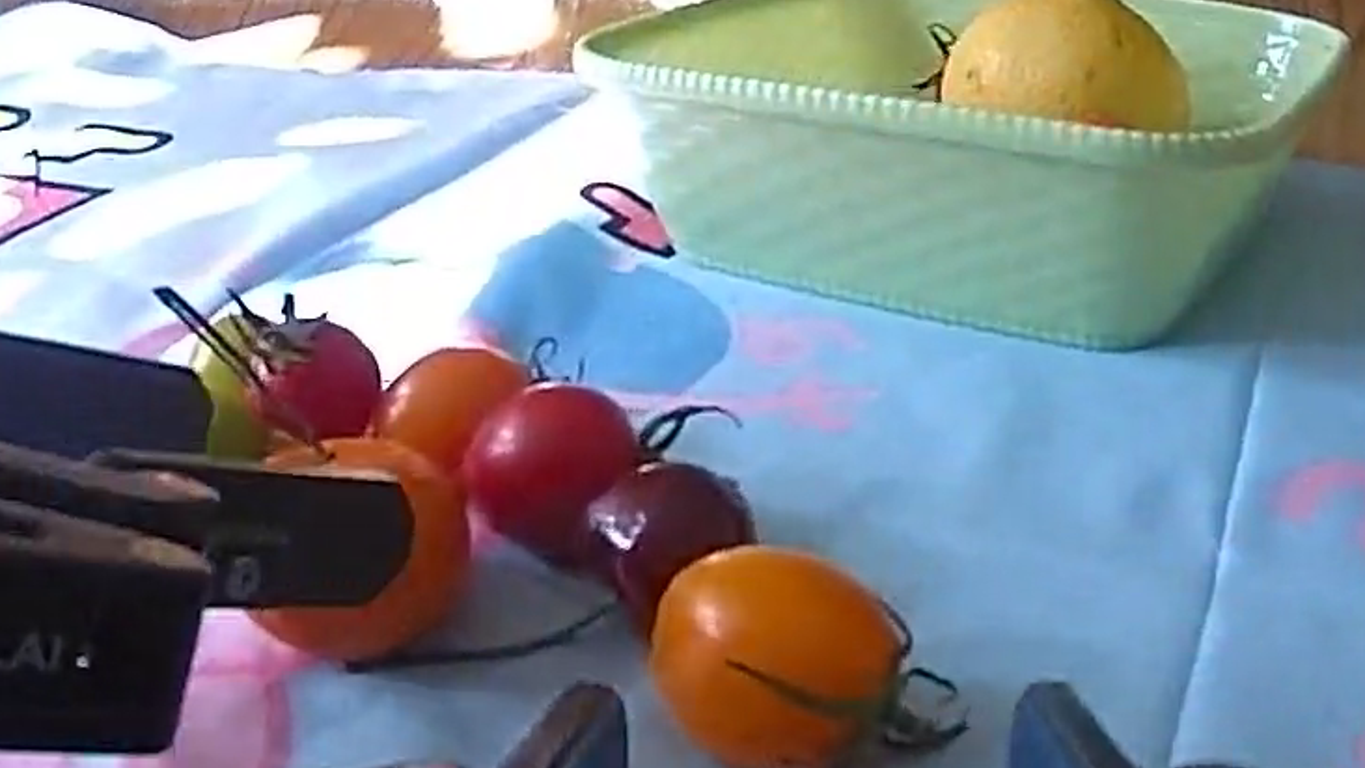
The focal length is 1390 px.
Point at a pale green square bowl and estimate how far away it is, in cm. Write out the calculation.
Pixel: (799, 153)
Edges: (626, 105), (1270, 189)
Size in pixels = sqrt((1270 - 626)^2 + (189 - 105)^2) = 649 px
Actual size ≈ 14.6 cm
Depth = focal length * actual size / size in pixels = 1390 * 14.6 / 649 = 31.3 cm
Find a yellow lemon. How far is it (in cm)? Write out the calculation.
Pixel: (1067, 53)
Edges: (961, 32), (1179, 64)
Size in pixels = sqrt((1179 - 961)^2 + (64 - 32)^2) = 220 px
Actual size ≈ 5.8 cm
Depth = focal length * actual size / size in pixels = 1390 * 5.8 / 220 = 36.6 cm
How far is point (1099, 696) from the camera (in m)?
0.197
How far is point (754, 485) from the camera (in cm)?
25.0
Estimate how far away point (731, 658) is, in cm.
17.2
